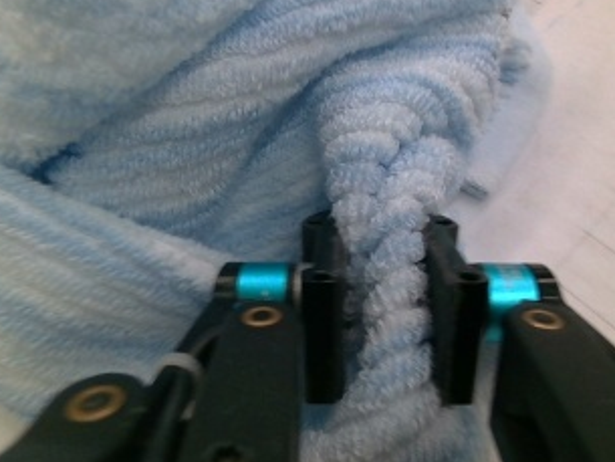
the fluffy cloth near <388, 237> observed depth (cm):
8.7
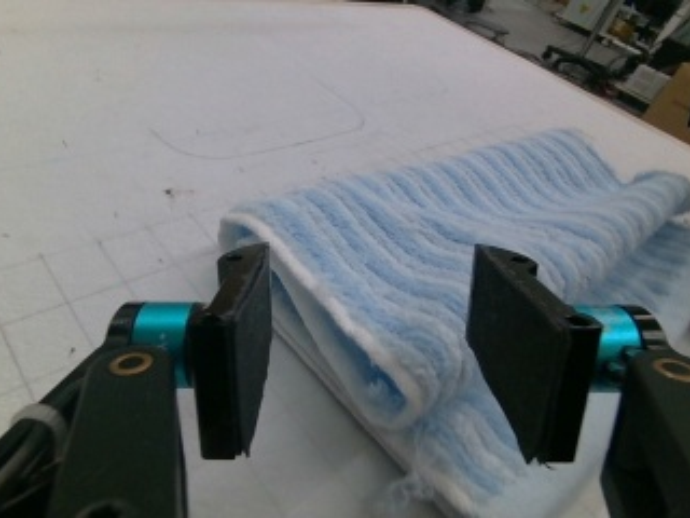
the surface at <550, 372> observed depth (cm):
7.3
